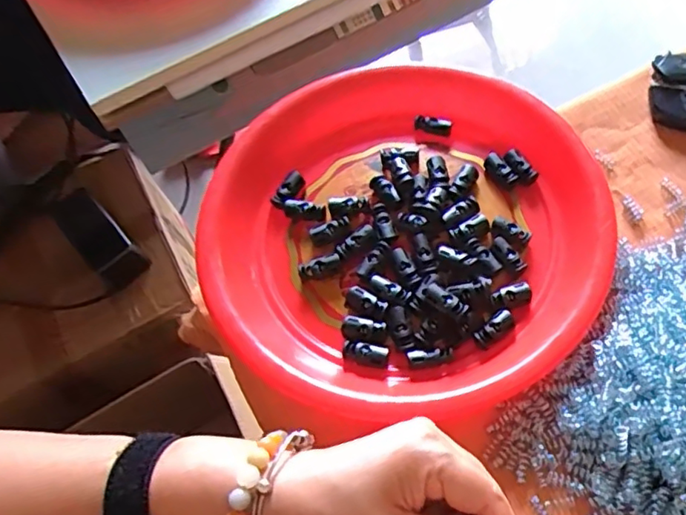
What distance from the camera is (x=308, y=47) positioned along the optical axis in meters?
0.58

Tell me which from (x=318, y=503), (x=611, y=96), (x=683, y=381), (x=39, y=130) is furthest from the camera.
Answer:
(x=39, y=130)

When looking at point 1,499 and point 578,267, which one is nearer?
point 1,499

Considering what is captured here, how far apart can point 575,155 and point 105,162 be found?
2.162 ft

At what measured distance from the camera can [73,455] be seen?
301mm

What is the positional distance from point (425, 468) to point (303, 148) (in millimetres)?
258

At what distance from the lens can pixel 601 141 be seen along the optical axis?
41.1cm

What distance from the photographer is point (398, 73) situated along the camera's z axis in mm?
428

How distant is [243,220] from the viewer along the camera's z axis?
39.3 cm

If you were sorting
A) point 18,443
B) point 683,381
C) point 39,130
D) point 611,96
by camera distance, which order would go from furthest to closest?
point 39,130 > point 611,96 > point 18,443 > point 683,381

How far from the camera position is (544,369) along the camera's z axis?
0.31 metres

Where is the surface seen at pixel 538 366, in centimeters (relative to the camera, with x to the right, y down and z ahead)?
(11.0, 6.1, 31.0)

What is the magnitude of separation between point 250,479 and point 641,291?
0.25m

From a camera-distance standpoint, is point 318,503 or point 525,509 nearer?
point 318,503

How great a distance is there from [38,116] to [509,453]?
813mm

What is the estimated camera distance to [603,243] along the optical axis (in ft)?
1.11

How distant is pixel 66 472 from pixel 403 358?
17.7 centimetres

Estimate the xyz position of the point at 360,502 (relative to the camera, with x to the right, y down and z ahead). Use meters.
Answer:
(0.008, 0.109, 0.254)

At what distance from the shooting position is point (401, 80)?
0.43 meters

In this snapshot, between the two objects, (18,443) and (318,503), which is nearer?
(318,503)

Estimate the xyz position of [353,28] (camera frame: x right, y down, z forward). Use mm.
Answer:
(15, -232, 612)

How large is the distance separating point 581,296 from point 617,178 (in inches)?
4.50

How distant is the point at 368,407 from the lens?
1.042 feet
